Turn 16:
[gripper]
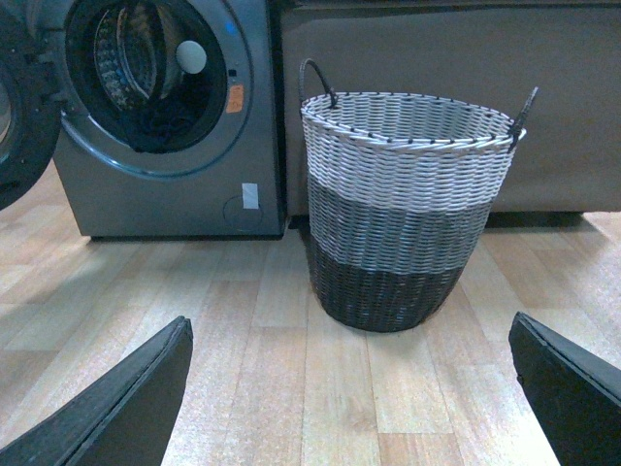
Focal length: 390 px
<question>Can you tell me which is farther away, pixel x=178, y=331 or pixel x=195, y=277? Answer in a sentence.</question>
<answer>In terms of distance to the camera, between pixel x=178, y=331 and pixel x=195, y=277 the larger belongs to pixel x=195, y=277.</answer>
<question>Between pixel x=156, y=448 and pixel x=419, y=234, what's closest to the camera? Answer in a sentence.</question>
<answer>Looking at pixel x=156, y=448 and pixel x=419, y=234, the camera sits closer to pixel x=156, y=448.</answer>
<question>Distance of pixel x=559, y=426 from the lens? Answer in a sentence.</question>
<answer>The estimated depth of pixel x=559, y=426 from the camera is 8.1 centimeters.</answer>
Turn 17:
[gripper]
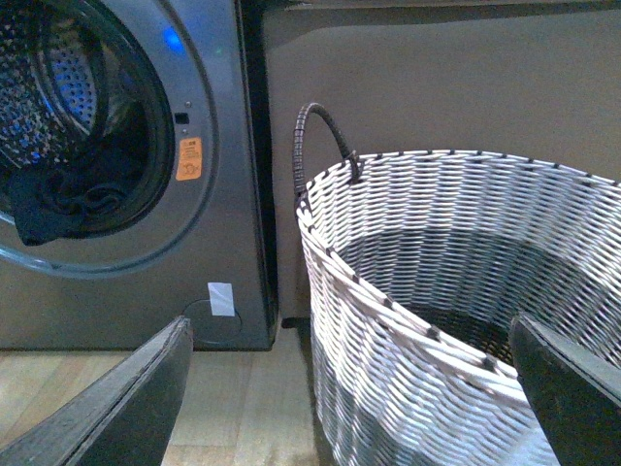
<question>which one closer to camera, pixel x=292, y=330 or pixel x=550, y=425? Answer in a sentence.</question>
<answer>For pixel x=292, y=330 versus pixel x=550, y=425, closer to the camera is pixel x=550, y=425.</answer>
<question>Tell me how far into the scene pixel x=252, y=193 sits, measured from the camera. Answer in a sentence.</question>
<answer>Pixel x=252, y=193 is at a depth of 50.0 centimeters.</answer>
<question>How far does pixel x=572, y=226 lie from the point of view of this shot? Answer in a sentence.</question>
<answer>Along the camera's viewing axis, pixel x=572, y=226 is 42.5 centimeters out.</answer>
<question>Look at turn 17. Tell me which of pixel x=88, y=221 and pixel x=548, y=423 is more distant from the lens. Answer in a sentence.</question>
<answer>Of pixel x=88, y=221 and pixel x=548, y=423, the more remote from the camera is pixel x=88, y=221.</answer>
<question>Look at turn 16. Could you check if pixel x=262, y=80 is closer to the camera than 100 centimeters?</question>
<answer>Yes</answer>
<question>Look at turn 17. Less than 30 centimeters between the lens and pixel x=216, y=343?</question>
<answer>No</answer>
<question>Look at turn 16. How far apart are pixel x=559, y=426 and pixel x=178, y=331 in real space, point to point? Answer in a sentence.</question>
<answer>The Euclidean distance from pixel x=559, y=426 to pixel x=178, y=331 measures 8.7 centimeters.</answer>
